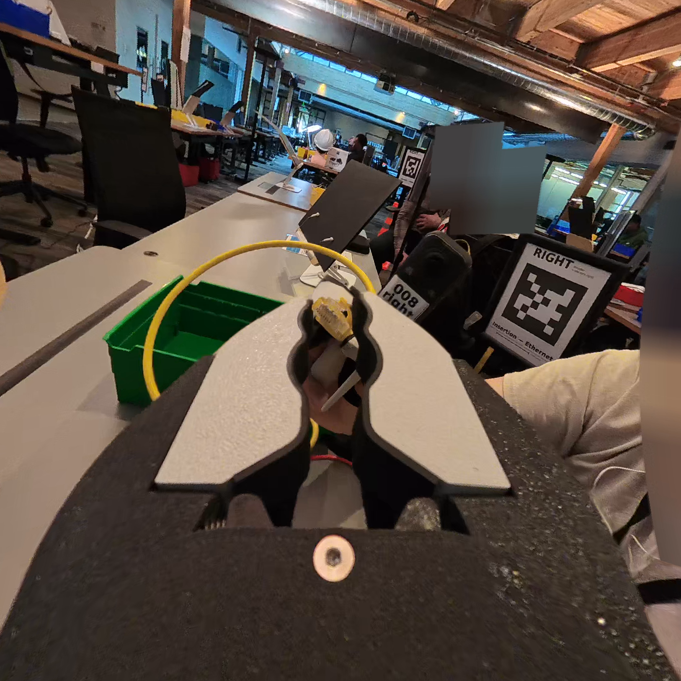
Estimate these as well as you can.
camera to the spot at pixel (480, 367) distance pls
Round it. Tell me briefly.
Depth: 150 cm.
What is the Euclidean distance between the spot at pixel (577, 328) and the spot at pixel (445, 437)? Round it. Tell me briefly.
Around 85 cm.
whether the spot at pixel (445, 437) is farther from the viewer than the spot at pixel (380, 24)
Answer yes or no.
no
Which one is closer to the lens, the spot at pixel (176, 359) or the spot at pixel (577, 328), in this image? Tell me briefly.
The spot at pixel (176, 359).
At what distance from the camera does the spot at pixel (424, 353) appear? Round it. Tell me briefly.
About 10 cm.
What's the camera depth reading for the spot at pixel (250, 225)? Round it. Tell me briefly.
Estimated at 137 cm.
